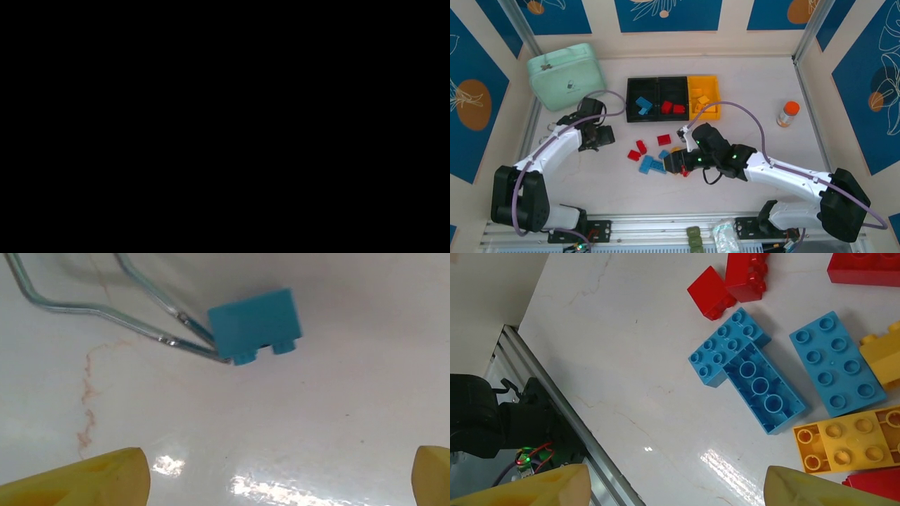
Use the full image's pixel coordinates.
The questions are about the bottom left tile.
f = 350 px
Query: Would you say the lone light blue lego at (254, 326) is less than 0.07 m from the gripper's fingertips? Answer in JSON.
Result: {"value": true}
